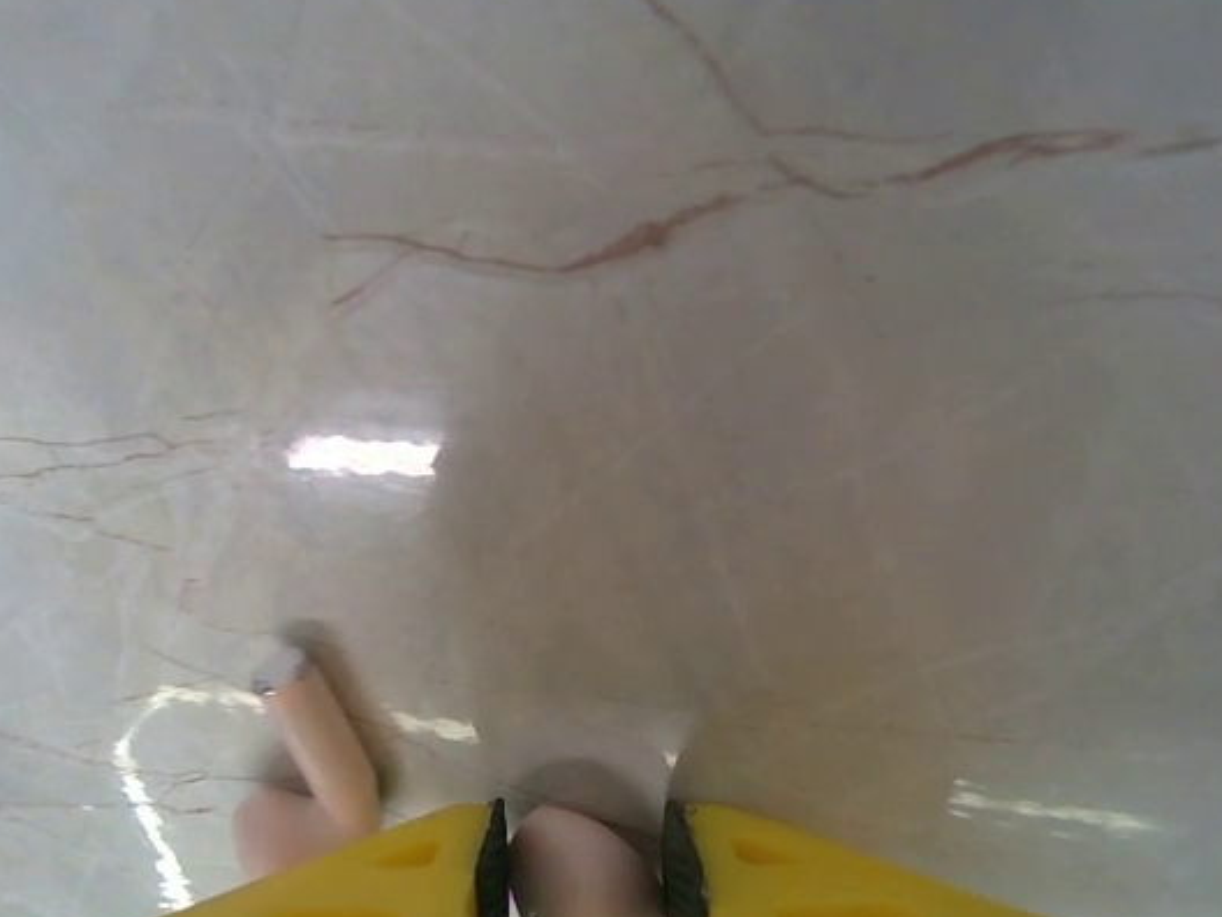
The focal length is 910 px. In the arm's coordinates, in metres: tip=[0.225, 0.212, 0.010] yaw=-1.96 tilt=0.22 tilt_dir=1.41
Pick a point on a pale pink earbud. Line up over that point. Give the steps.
Pale pink earbud: at (586, 892)
Going straight down, the gripper lands at: (586, 851)
Error right in the image ≈ 0.001 m
Error up in the image ≈ 0.002 m
Image right, in the arm's axes = (cos(yaw), sin(yaw)) = (cos(-1.96), sin(-1.96)) = (-0.379, -0.925)
Image up, in the arm's axes = (-sin(yaw), cos(yaw)) = (0.925, -0.379)
Move = error right × image right + error up × image up = 0.001 × (-0.379, -0.925) + 0.002 × (0.925, -0.379) = (0.001, -0.002) m
Goal = tip + move = (0.225, 0.212) + (0.001, -0.002) = (0.226, 0.210) m
Length of the move = √(0.001² + (-0.002)²) = 0.002 m
Lined up before moving (within 0.02 m)? 0.002 < 0.02, so yes
